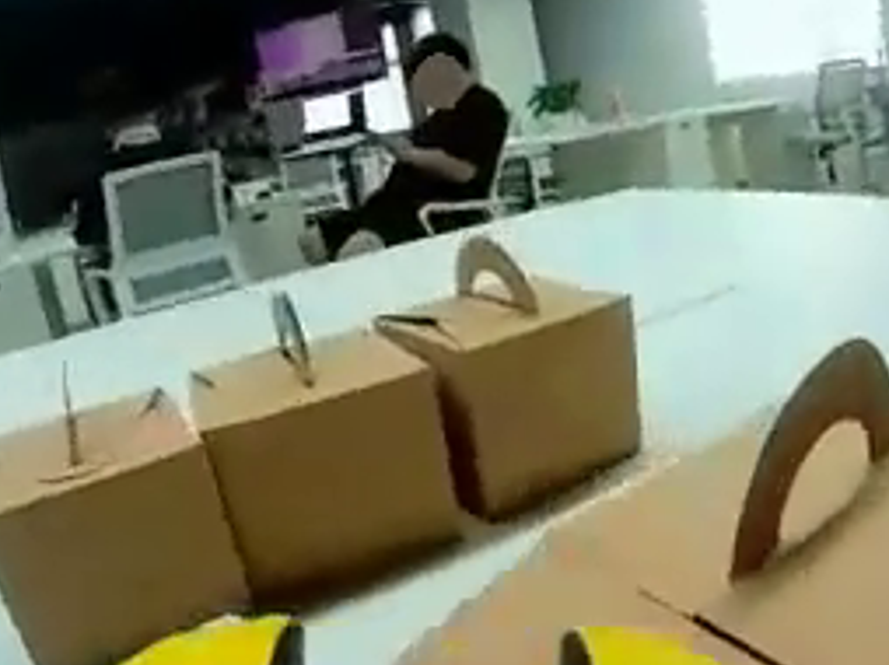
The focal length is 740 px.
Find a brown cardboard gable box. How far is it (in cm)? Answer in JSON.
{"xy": [323, 435], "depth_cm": 28.7}
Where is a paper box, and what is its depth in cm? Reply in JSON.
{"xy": [533, 358], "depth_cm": 32.4}
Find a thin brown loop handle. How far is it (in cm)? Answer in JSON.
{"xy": [852, 390], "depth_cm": 14.1}
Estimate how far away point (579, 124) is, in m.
4.414
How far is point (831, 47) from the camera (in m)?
4.243
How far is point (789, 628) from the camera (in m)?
0.114
